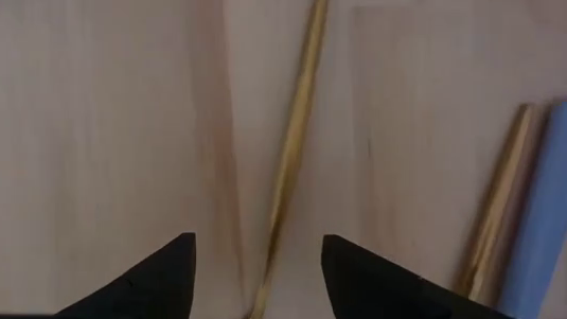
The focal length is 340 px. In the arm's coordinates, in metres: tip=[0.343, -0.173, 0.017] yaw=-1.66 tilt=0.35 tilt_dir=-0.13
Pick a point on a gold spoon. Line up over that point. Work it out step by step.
Gold spoon: pixel (279, 222)
Spot straight below the gripper: (259, 245)
Error right in the image ≈ 0.007 m
Error up in the image ≈ 0.010 m
Image right, in the arm's axes = (cos(yaw), sin(yaw)) = (cos(-1.66), sin(-1.66)) = (-0.089, -0.996)
Image up, in the arm's axes = (-sin(yaw), cos(yaw)) = (0.996, -0.089)
Move = error right × image right + error up × image up = 0.007 × (-0.089, -0.996) + 0.010 × (0.996, -0.089) = (0.009, -0.008) m
Goal = tip + move = (0.343, -0.173) + (0.009, -0.008) = (0.352, -0.181) m
Length of the move = √(0.009² + (-0.008)²) = 0.012 m
Lined up to begin with (within 0.02 m)? 0.012 < 0.02, so yes
